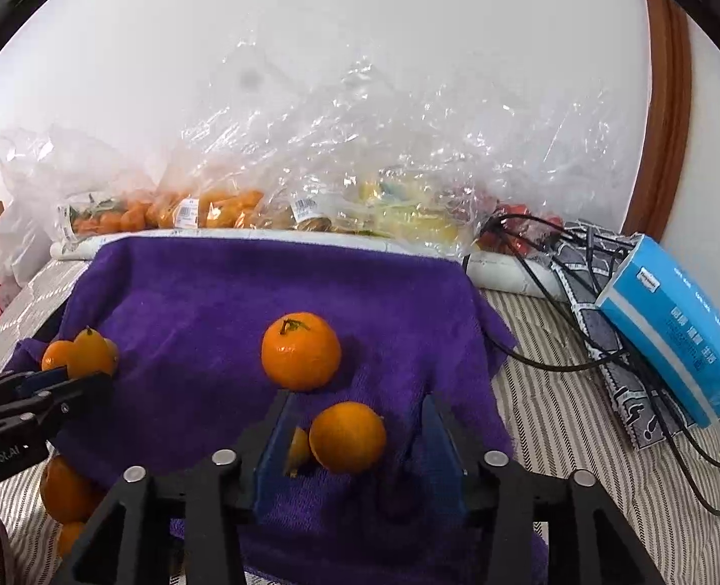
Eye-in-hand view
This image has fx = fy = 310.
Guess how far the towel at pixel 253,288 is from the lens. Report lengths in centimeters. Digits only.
24.1

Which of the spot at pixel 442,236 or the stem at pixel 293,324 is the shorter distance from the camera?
stem at pixel 293,324

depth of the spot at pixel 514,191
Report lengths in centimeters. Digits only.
27.2

